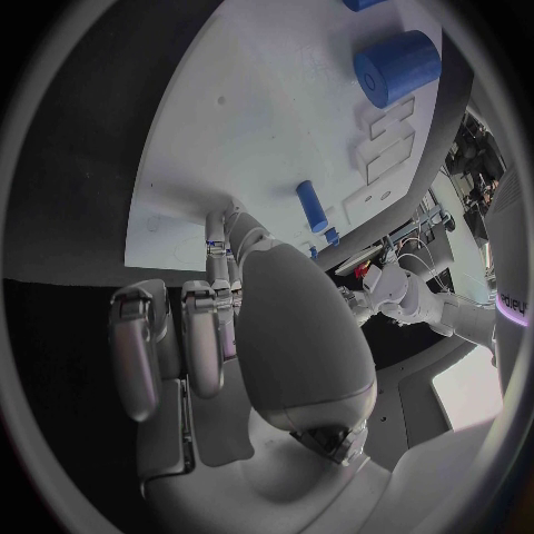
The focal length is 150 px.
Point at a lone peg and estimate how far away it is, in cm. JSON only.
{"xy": [313, 205], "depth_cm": 12.1}
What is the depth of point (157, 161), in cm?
6.7
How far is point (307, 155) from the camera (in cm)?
11.0
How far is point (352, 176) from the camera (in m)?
0.15
